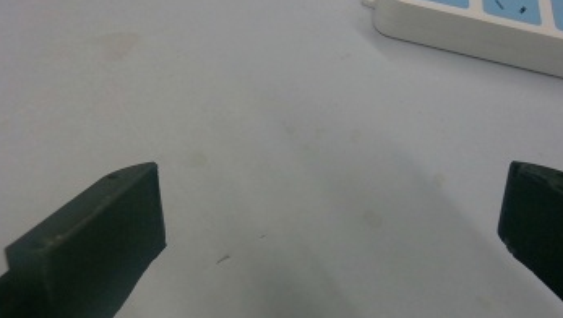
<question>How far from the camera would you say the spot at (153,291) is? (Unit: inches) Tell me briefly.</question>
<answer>The depth is 5.8in.</answer>
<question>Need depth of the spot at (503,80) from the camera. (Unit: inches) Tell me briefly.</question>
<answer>The depth is 8.2in.</answer>
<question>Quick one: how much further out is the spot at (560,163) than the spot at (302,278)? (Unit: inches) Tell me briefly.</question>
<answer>1.3in, approximately.</answer>
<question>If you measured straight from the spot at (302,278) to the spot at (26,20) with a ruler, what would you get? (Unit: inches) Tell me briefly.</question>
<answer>Best guess: 8.3in.</answer>
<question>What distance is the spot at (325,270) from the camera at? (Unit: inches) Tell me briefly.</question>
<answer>I'd say 6.1in.</answer>
